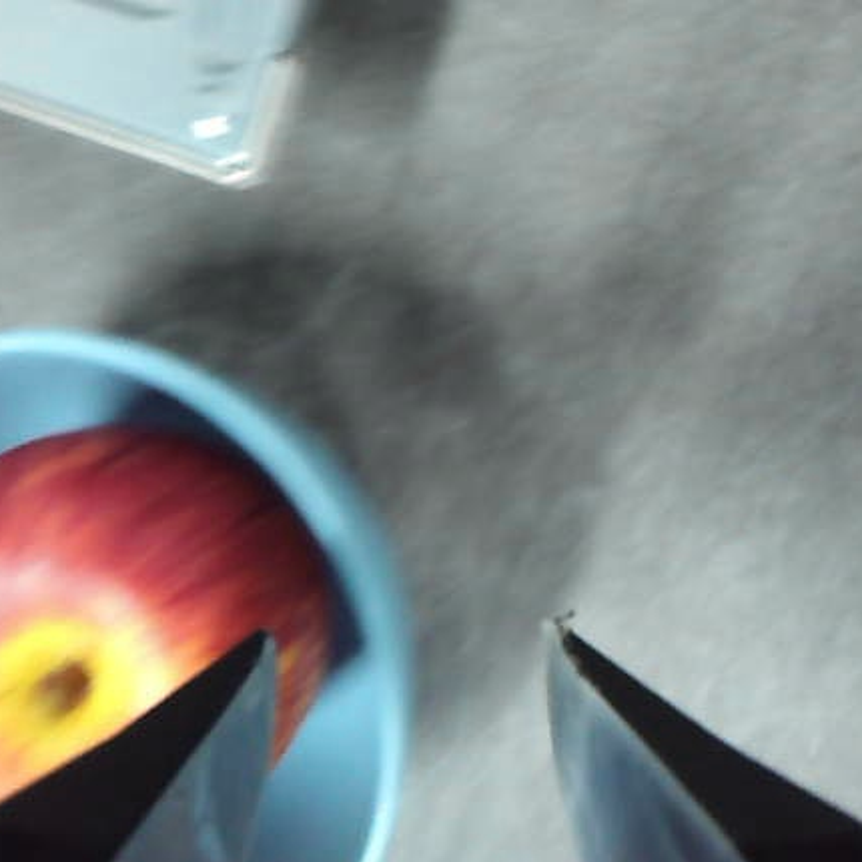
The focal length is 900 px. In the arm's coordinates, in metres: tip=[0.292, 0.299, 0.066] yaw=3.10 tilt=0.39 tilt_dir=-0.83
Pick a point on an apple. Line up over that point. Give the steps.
Apple: pixel (97, 562)
Going straight down, the gripper lands at: (490, 580)
Gap right in the picture ~ -0.049 m
Gap up in the picture ~ 0.012 m
Picture right, in the arm's axes = (cos(yaw), sin(yaw)) = (cos(3.10), sin(3.10)) = (-0.999, 0.042)
Picture up, in the arm's axes = (-sin(yaw), cos(yaw)) = (-0.042, -0.999)
Move = gap right * picture right + gap up * picture up = -0.049 * (-0.999, 0.042) + 0.012 * (-0.042, -0.999) = (0.048, -0.014) m
Target = tip + move = (0.292, 0.299) + (0.048, -0.014) = (0.340, 0.285) m
Length of the move = sqrt(0.048**2 + (-0.014)**2) = 0.050 m
Lined up before moving (within 0.02 m)? 0.050 >= 0.02, so no
